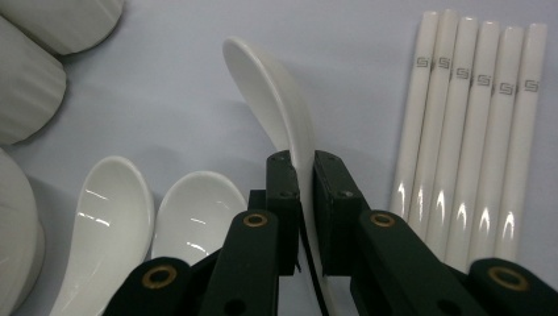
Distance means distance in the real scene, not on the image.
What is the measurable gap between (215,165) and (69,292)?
7.9cm

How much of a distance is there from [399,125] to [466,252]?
2.11 inches

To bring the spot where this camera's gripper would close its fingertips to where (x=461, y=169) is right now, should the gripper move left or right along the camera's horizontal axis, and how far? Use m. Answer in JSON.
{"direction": "right", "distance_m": 0.059}

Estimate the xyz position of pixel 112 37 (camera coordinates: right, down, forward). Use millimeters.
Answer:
(-106, -77, 181)

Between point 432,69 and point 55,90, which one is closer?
point 432,69

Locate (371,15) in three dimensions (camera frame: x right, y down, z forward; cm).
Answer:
(4.7, -7.2, 14.4)

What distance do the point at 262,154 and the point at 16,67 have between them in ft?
0.43

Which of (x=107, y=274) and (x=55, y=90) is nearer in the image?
(x=107, y=274)

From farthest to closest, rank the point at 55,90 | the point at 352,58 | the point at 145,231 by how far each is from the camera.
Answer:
the point at 55,90, the point at 352,58, the point at 145,231

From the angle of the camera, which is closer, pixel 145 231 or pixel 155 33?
pixel 145 231

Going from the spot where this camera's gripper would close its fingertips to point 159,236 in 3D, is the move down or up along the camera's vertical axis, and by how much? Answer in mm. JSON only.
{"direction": "down", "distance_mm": 24}

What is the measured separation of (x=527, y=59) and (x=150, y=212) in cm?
16.0

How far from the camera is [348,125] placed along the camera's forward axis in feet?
0.41

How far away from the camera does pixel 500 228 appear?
9.6cm

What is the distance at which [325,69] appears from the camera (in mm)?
139

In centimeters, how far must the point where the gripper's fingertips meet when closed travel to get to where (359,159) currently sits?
2.7

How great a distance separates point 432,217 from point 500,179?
1.08 inches

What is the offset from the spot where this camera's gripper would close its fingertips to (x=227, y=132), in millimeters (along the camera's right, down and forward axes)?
(-33, -19, 26)

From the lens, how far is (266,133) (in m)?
0.13

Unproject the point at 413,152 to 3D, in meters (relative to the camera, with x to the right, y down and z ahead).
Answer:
(0.053, -0.002, 0.111)

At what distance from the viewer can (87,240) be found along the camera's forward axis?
4.74 inches

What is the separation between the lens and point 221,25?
0.538 feet

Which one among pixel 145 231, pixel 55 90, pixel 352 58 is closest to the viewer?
pixel 145 231

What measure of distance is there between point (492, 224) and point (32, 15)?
23.0 cm

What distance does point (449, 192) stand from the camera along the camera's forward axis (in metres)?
0.10

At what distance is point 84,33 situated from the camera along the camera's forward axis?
167 mm

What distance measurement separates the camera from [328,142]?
0.12 meters
